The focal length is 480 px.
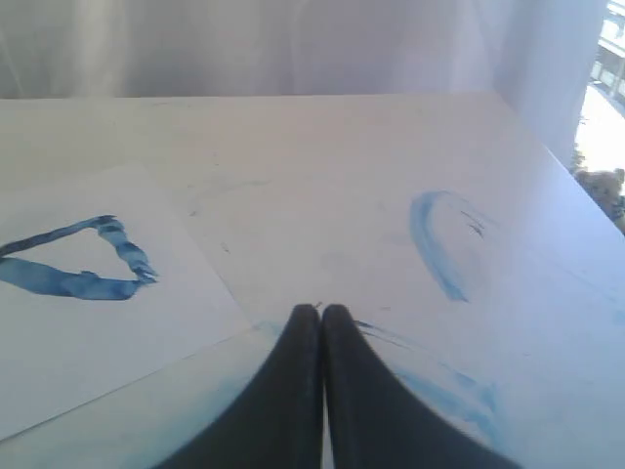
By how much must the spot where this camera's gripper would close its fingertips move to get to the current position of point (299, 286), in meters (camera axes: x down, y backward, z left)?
(0.025, -0.261, 0.011)

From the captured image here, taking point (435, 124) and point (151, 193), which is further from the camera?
point (435, 124)

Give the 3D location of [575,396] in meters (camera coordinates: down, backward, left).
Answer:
(0.113, -0.299, -0.163)

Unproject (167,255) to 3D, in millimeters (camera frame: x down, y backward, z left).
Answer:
(36, -415, 124)

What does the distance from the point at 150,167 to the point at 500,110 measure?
0.49 meters

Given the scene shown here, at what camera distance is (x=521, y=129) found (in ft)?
2.11

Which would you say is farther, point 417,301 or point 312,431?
point 417,301

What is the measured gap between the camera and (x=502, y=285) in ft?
1.26

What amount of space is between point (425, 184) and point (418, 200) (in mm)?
37

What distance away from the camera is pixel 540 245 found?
0.43m

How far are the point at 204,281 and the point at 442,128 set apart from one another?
15.91 inches

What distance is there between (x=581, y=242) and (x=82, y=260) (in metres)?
0.43

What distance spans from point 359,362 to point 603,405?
280 millimetres

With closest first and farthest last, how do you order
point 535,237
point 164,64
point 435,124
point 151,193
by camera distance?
point 535,237 → point 151,193 → point 435,124 → point 164,64

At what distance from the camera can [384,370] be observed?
0.275ft

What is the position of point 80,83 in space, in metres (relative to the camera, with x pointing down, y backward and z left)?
(-0.214, -0.800, 0.380)

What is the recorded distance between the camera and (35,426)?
0.28 meters

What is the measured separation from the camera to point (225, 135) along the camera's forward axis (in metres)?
0.62

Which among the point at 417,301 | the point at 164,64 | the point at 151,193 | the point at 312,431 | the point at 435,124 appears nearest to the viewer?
the point at 312,431

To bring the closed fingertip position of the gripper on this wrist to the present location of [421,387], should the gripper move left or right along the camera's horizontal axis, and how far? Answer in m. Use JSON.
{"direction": "right", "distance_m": 0.067}

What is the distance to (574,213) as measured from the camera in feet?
1.55

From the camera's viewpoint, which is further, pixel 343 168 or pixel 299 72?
pixel 299 72

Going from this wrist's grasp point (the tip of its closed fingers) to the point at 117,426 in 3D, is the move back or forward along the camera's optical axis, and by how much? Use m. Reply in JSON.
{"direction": "forward", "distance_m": 0.161}

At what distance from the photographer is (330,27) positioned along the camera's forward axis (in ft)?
2.39

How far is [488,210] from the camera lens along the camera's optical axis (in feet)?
1.56

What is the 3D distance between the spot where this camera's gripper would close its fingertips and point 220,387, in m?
0.21
